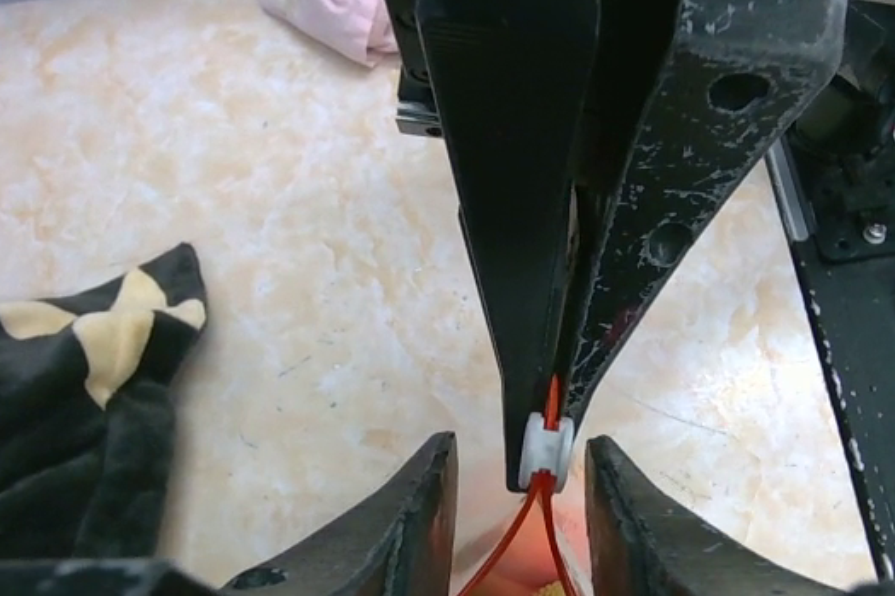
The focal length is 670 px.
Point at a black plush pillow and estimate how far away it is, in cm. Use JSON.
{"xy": [69, 375], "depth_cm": 34.6}
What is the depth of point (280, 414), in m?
0.424
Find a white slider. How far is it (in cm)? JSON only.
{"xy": [546, 452], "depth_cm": 14.7}
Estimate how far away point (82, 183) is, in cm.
50.0
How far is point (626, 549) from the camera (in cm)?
8.9
